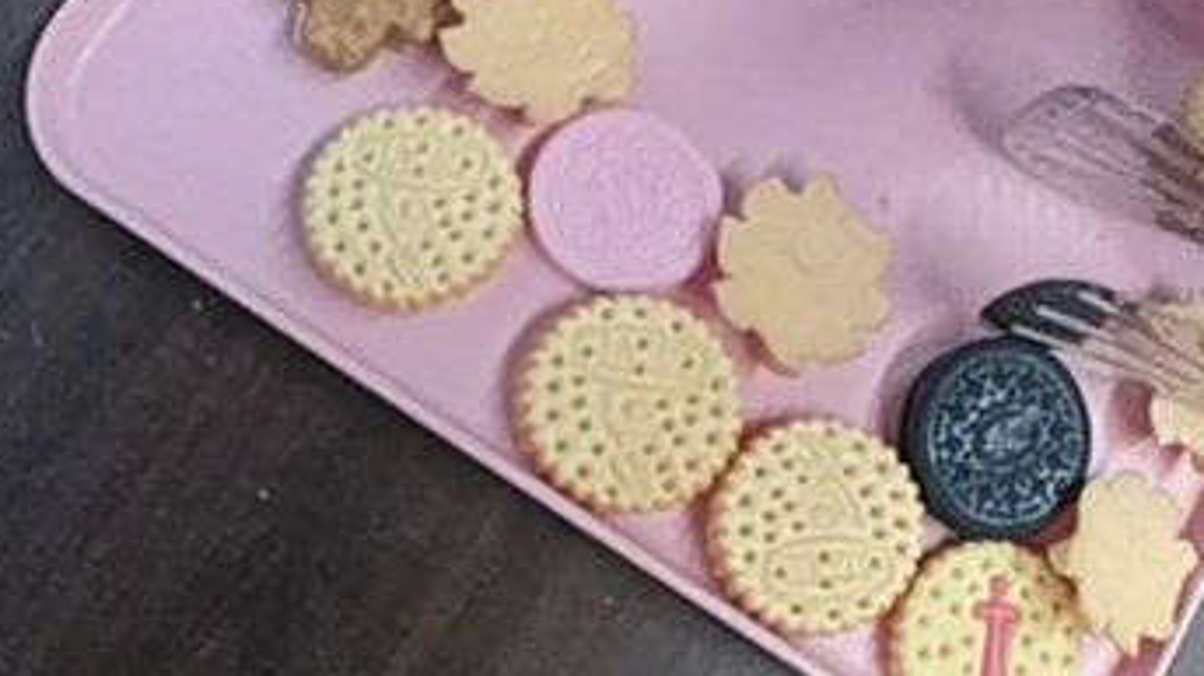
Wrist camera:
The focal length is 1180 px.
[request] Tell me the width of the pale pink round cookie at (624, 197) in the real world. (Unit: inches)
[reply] 1.7 in
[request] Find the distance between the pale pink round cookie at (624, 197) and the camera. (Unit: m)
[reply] 0.259 m
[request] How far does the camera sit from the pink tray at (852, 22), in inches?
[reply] 10.8 in
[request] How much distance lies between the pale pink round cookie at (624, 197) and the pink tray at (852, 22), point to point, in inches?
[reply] 3.1 in
